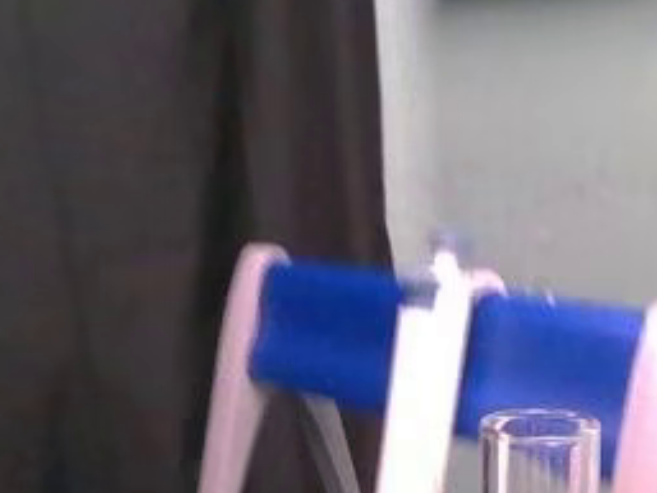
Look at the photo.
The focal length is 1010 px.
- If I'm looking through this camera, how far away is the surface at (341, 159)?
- approximately 98.1 centimeters
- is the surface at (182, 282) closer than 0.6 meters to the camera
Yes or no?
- no
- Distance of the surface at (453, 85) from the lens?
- approximately 96.7 centimeters
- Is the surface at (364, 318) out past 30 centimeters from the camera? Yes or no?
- yes
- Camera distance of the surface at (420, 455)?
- approximately 43.1 centimeters
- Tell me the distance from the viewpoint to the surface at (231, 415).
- approximately 57.8 centimeters
